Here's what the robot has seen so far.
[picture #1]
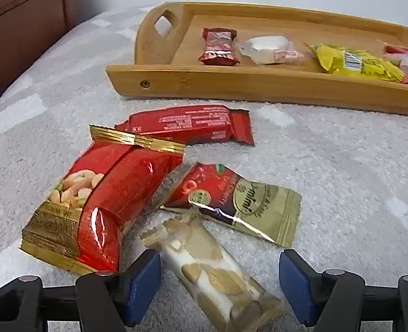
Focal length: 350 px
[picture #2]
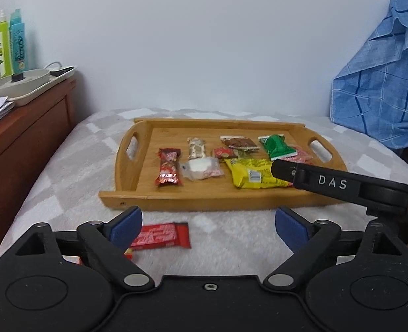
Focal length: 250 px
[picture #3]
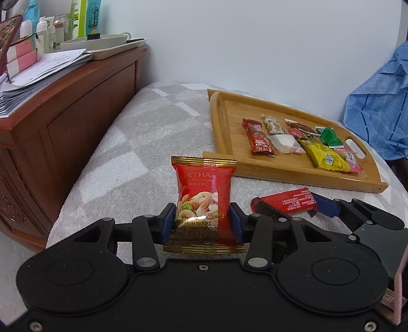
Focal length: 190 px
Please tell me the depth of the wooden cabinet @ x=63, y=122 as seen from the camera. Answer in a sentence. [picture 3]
I'd say 20 centimeters.
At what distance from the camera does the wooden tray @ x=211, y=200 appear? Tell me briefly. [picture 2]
About 31 centimeters.
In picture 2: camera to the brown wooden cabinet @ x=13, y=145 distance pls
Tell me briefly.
33 centimeters, roughly.
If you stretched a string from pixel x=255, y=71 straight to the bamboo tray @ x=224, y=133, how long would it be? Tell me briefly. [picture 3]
Close to 44 centimeters.
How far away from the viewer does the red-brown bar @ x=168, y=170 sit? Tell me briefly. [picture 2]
35 centimeters from the camera.
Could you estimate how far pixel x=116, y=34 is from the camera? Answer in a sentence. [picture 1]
The camera is 46 centimeters from pixel x=116, y=34.
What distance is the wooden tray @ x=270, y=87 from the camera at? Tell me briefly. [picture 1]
27 centimeters.
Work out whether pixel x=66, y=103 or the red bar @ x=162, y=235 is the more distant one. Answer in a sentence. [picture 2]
That's pixel x=66, y=103.
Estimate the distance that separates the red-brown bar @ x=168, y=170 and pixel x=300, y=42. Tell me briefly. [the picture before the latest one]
Looks like 59 centimeters.
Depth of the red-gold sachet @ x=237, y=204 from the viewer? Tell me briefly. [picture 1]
19 centimeters or so.
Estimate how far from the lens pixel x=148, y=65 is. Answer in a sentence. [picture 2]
The camera is 65 centimeters from pixel x=148, y=65.
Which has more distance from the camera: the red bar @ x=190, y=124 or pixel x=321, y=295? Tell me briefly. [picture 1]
the red bar @ x=190, y=124
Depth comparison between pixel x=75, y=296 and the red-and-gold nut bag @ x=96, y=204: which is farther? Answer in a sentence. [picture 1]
The more distant is the red-and-gold nut bag @ x=96, y=204.
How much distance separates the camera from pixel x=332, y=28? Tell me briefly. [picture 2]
62 centimeters from the camera.
